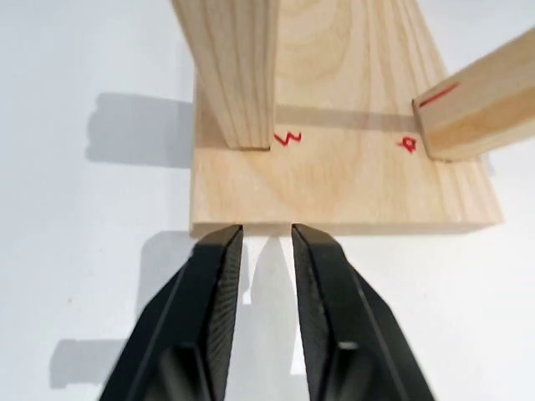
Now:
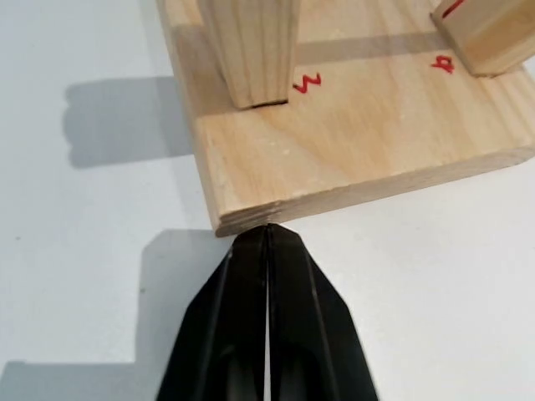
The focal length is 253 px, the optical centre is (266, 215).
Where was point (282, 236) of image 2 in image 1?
on the gripper
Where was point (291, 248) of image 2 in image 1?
on the gripper
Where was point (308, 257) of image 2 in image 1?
on the gripper
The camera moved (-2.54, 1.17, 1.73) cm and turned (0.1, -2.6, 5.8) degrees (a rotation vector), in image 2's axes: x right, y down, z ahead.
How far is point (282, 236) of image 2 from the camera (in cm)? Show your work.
Same point in image 1: it moves with the camera, so can't triangulate
Estimated depth ~ 8.5 cm
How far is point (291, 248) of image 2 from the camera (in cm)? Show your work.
Same point in image 1: it moves with the camera, so can't triangulate
Estimated depth ~ 7.9 cm
